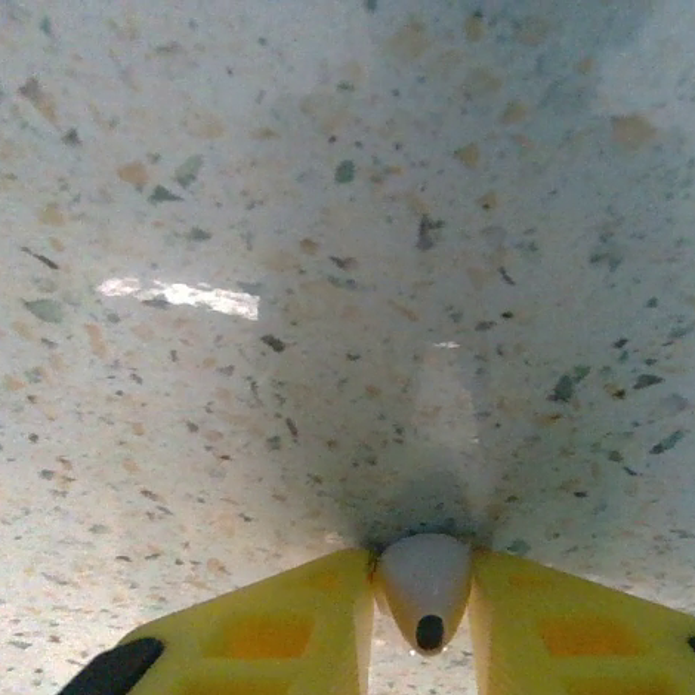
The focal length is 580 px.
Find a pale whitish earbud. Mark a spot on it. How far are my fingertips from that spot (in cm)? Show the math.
Where the fingertips would meet: at (420, 575), depth ≈ 9.3 cm
Pale whitish earbud: at (425, 570), depth ≈ 7.9 cm
Forward = object depth - fingertip depth = 7.9 - 9.3 = -1.4 cm
Right of the fingertips ≈ 0.0 cm
Down from the fingertips ≈ -0.6 cm
Total distance = sqrt(forward^2 + right^2 + down^2) = sqrt((-1.4)^2 + 0.0^2 + (-0.6)^2) = 1.5 cm
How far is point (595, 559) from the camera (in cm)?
8.8
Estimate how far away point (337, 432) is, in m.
0.076
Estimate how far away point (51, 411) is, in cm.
7.8
